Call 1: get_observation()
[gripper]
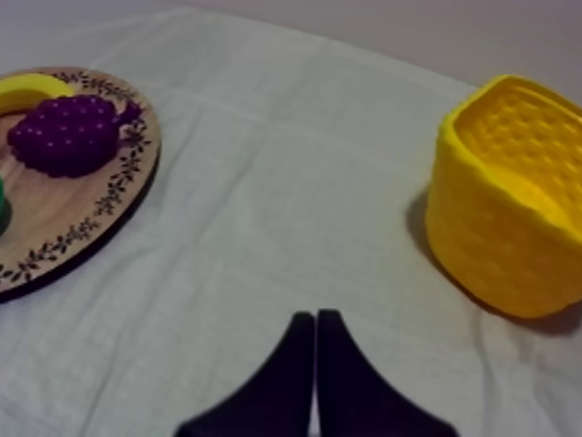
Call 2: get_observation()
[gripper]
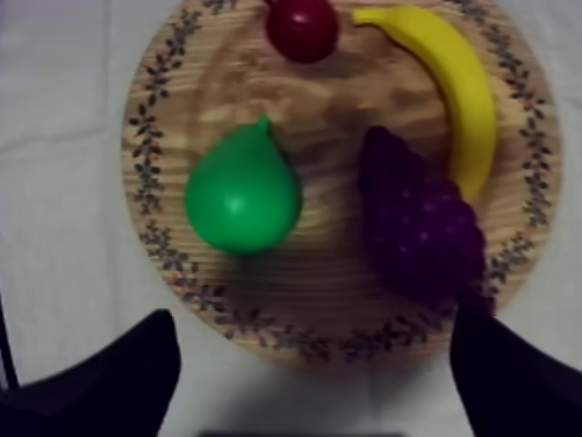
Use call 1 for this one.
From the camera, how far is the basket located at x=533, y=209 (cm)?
Around 24.6 cm.

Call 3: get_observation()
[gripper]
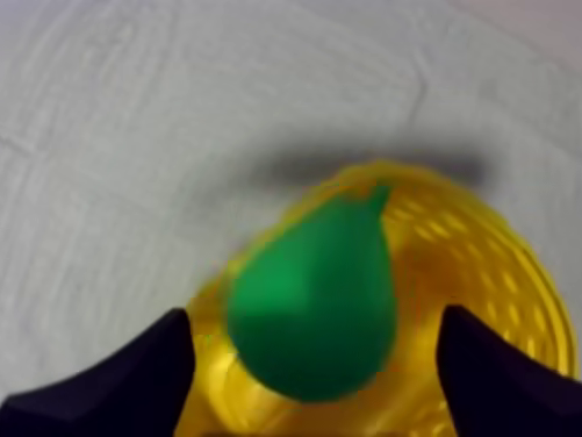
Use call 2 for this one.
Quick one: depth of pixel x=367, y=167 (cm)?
Around 26.5 cm.

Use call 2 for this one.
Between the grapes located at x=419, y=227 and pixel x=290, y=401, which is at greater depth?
Pixel x=290, y=401.

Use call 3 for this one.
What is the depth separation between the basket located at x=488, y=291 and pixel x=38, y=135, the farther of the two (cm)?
Around 5.3 cm.

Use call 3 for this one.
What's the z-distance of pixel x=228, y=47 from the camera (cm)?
Around 29.6 cm.

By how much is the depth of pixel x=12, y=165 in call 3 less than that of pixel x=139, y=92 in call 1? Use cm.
13.2 cm.

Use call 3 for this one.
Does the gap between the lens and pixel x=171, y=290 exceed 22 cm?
Yes.

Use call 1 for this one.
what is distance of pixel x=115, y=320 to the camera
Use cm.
Around 26.7 cm.

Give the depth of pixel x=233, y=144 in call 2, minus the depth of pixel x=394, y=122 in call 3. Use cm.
-4.2 cm.

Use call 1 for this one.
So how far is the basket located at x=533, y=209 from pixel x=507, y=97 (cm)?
Around 18.7 cm.

